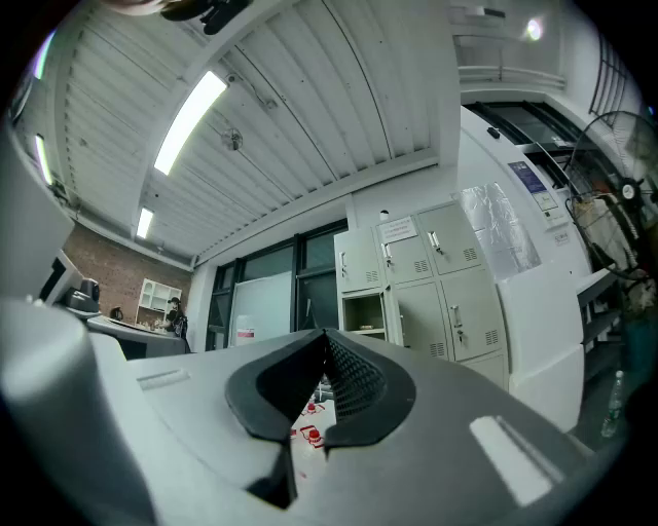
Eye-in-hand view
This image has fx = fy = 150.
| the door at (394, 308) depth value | 0.60 metres |
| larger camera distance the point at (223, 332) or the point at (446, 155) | the point at (223, 332) |
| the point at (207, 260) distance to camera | 3.29 metres |
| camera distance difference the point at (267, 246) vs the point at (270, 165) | 1.10 metres |
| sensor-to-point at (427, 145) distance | 1.39 metres |
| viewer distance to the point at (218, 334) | 2.83 metres |
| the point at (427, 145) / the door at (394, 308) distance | 1.93 metres |
